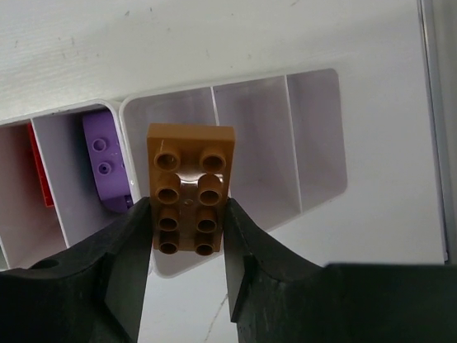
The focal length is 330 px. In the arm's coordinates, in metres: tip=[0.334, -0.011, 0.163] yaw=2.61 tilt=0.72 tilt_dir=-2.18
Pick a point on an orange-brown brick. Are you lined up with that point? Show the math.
Orange-brown brick: pixel (190, 155)
Where the gripper would land if it went straight down: (187, 205)
Offset right in the image: about 0.001 m
Offset up in the image: about 0.026 m
Image right, in the arm's axes = (cos(yaw), sin(yaw)) = (cos(2.61), sin(2.61)) = (-0.862, 0.507)
Image up, in the arm's axes = (-sin(yaw), cos(yaw)) = (-0.507, -0.862)
Move = offset right * image right + offset up * image up = 0.001 * (-0.862, 0.507) + 0.026 * (-0.507, -0.862) = (-0.014, -0.022) m
Goal = tip + move = (0.334, -0.011) + (-0.014, -0.022) = (0.320, -0.033) m
Distance to move = sqrt((-0.014)^2 + (-0.022)^2) = 0.026 m
Lined up (within 0.02 m)? 0.026 >= 0.02, so no
